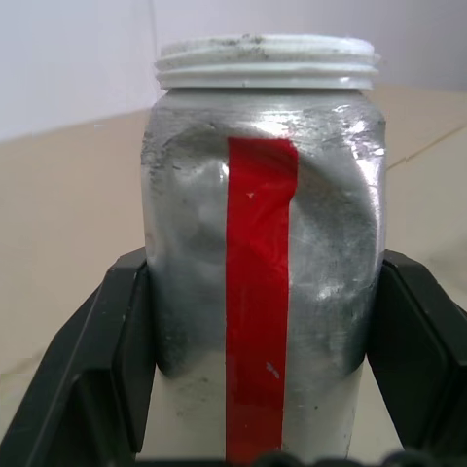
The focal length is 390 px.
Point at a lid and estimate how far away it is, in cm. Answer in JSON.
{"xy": [268, 60], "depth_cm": 6.3}
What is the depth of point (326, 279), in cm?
6.8
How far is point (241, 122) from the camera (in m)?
0.063
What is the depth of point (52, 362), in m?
0.061
